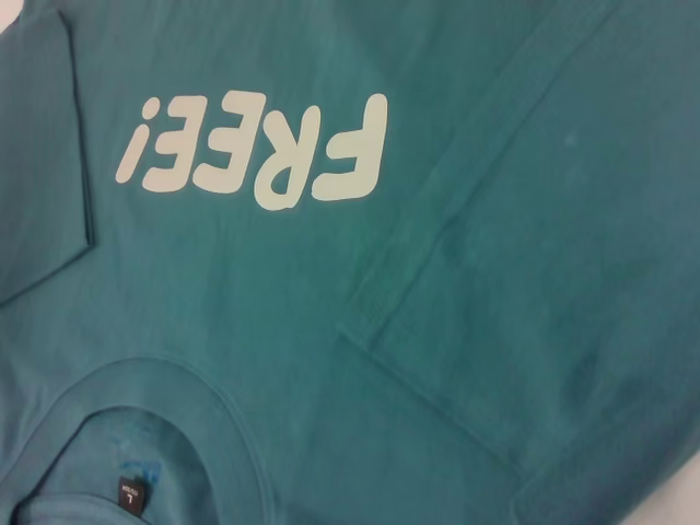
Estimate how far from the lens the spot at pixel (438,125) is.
10.8 inches
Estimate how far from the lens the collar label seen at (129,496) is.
12.1 inches
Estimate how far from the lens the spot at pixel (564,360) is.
8.7 inches
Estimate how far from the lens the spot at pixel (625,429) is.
8.1 inches
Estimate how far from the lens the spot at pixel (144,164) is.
14.6 inches
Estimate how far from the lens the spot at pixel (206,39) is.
14.7 inches
